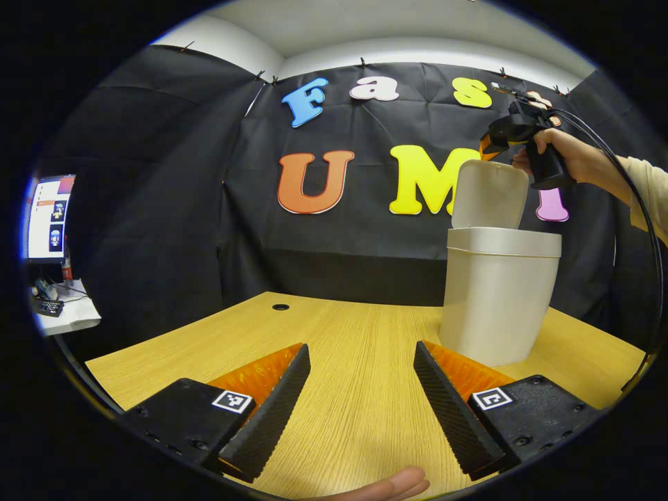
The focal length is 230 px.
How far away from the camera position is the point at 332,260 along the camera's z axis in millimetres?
738

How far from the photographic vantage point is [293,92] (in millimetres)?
812

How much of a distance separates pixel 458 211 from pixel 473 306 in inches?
9.77

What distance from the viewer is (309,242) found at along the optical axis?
0.76 meters

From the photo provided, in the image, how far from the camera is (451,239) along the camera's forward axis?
0.40 meters

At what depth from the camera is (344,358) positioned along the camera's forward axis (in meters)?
0.36

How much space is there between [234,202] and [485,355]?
930 mm

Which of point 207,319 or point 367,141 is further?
point 367,141

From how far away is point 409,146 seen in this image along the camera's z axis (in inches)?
27.47

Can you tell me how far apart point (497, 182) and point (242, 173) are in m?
0.86

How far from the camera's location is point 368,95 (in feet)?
2.42

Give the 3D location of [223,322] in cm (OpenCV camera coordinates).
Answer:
(-27.9, 19.7, 47.7)

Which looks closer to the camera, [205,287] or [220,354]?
[220,354]

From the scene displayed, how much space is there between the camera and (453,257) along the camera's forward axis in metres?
0.39

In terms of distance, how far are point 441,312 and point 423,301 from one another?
0.09 metres

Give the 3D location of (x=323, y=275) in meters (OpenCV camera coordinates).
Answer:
(-0.035, 0.097, 0.750)

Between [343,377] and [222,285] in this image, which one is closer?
[343,377]
